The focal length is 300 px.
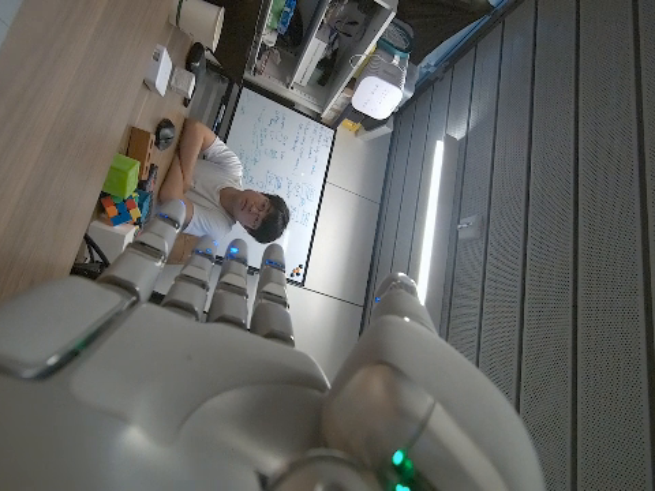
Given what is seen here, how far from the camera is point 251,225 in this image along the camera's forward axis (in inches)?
51.05

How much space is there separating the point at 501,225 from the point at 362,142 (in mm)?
1439

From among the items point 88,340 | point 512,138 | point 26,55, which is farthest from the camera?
point 512,138

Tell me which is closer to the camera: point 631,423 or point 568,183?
point 631,423

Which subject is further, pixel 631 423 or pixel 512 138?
pixel 512 138

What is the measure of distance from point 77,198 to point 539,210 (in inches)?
67.78

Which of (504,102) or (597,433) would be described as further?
(504,102)

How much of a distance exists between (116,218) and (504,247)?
165.8cm

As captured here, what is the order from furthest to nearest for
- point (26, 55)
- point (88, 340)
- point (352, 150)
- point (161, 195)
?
point (352, 150)
point (161, 195)
point (26, 55)
point (88, 340)

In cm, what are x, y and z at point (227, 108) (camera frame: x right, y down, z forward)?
(-69.6, -86.8, 201.5)

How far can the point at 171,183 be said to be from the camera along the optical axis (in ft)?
3.576

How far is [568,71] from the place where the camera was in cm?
156.9

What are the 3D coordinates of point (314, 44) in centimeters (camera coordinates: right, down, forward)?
(-9.9, -121.4, 201.0)

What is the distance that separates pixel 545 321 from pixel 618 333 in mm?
226

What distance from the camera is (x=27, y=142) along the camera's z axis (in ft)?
0.736

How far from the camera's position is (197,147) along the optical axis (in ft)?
3.894

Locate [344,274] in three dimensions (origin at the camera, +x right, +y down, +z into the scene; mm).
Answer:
(122, 223, 2503)

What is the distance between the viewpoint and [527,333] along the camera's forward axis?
4.621 feet

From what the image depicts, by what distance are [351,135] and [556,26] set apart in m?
1.376

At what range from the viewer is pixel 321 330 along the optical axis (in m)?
2.356

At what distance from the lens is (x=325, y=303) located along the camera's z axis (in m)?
2.402

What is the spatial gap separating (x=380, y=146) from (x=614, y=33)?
1.558 metres

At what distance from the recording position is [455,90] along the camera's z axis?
2294mm
